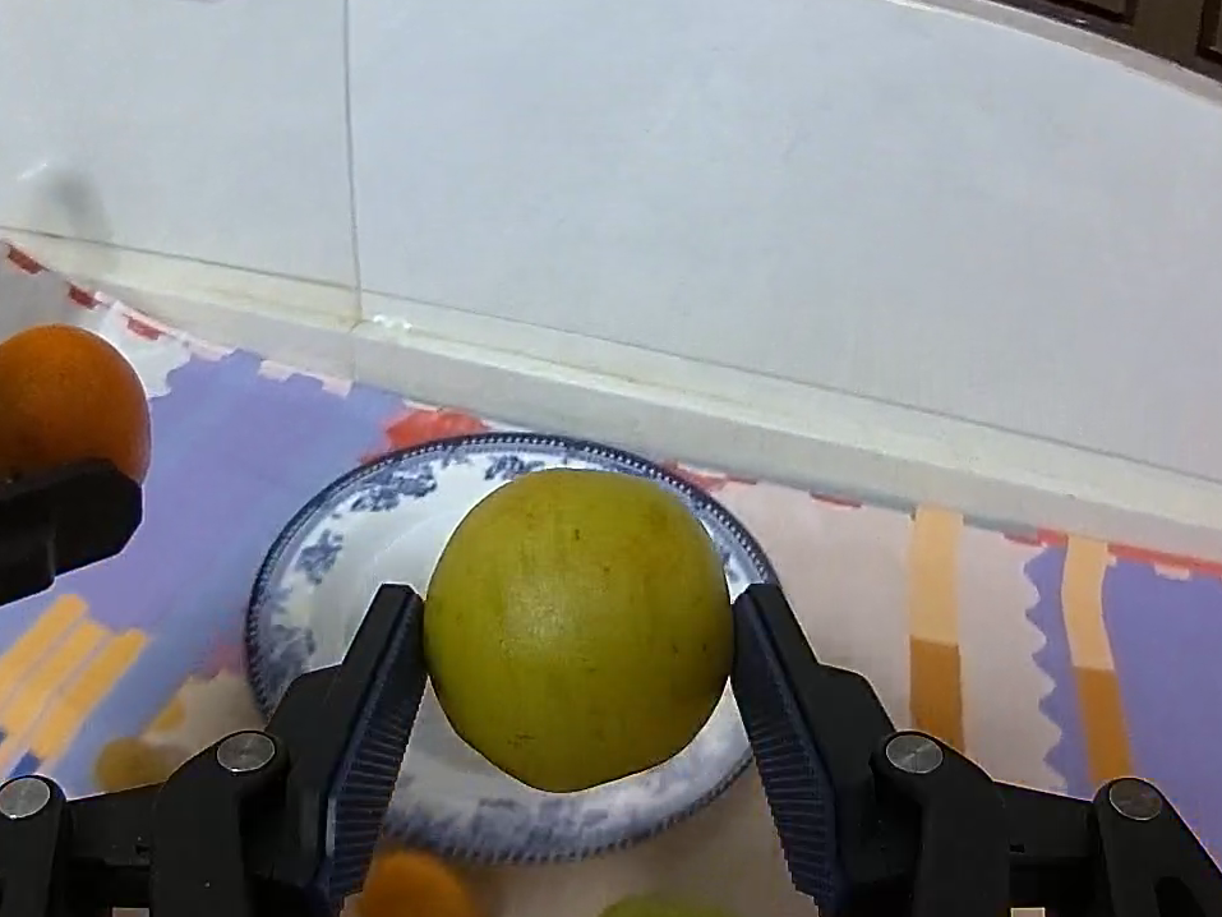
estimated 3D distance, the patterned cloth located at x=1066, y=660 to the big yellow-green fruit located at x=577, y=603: 31.6 cm.
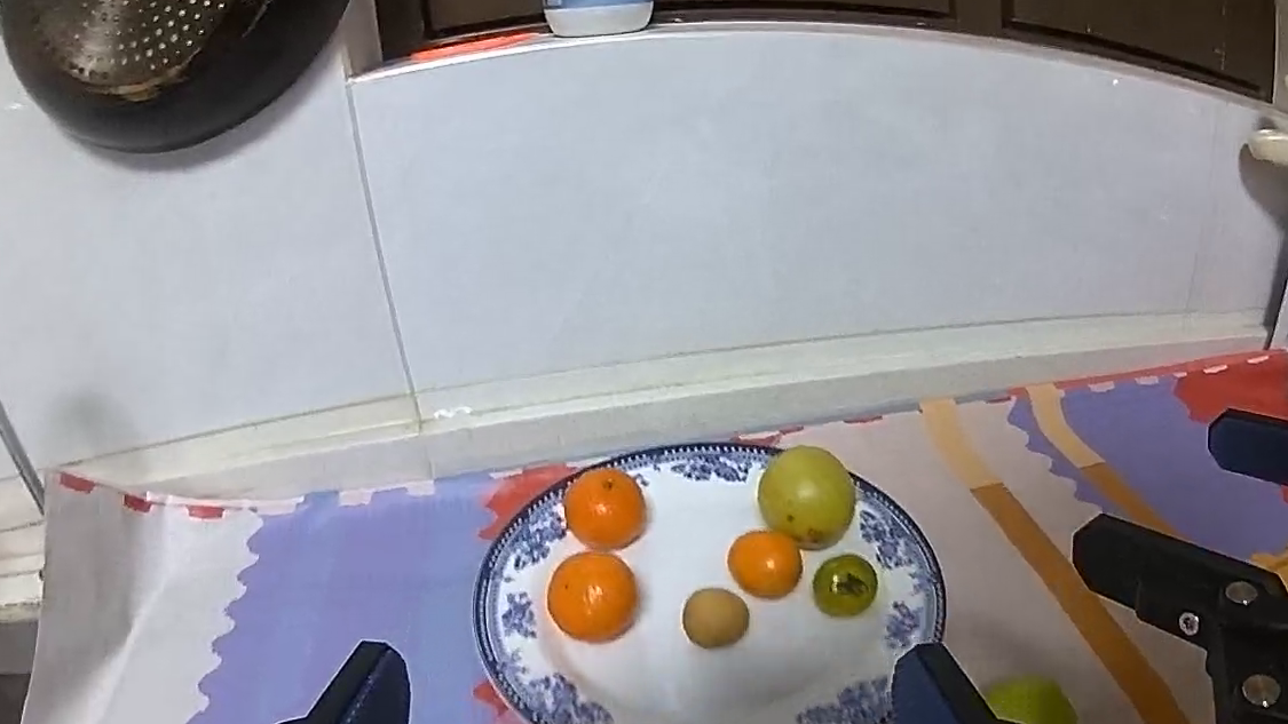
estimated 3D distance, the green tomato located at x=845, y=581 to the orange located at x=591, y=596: 11.0 cm.
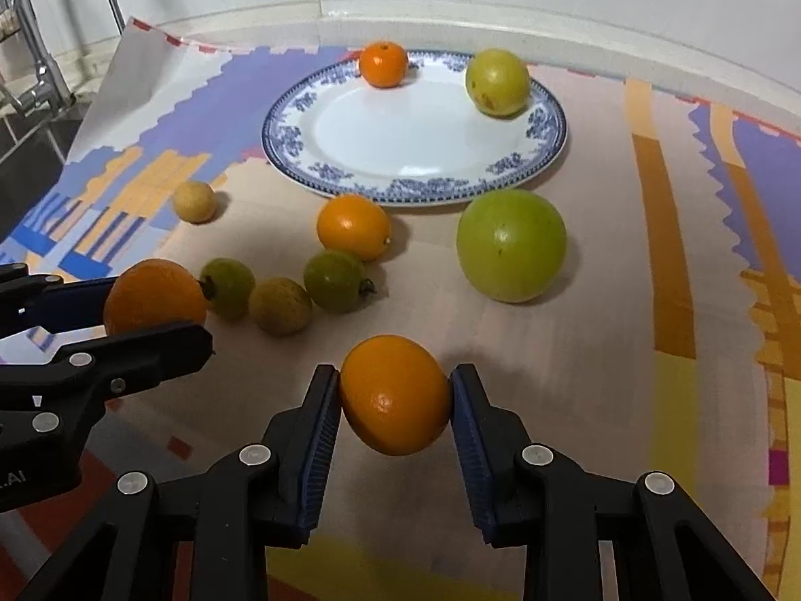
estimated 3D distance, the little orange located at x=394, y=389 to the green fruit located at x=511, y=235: 8.6 cm.
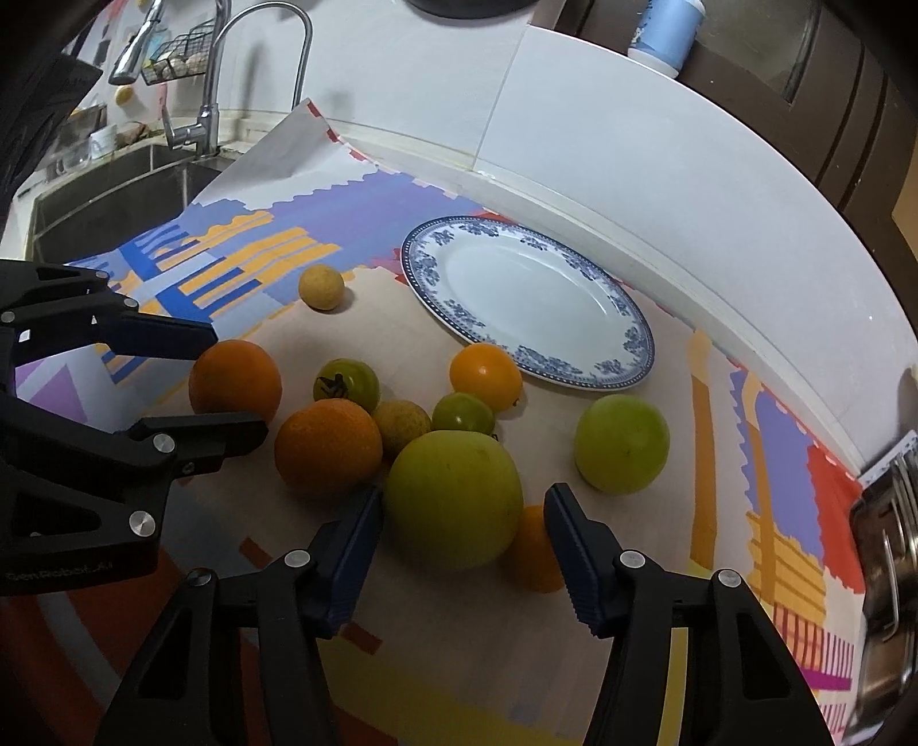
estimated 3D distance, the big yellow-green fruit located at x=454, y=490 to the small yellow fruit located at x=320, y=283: 14.8 cm.
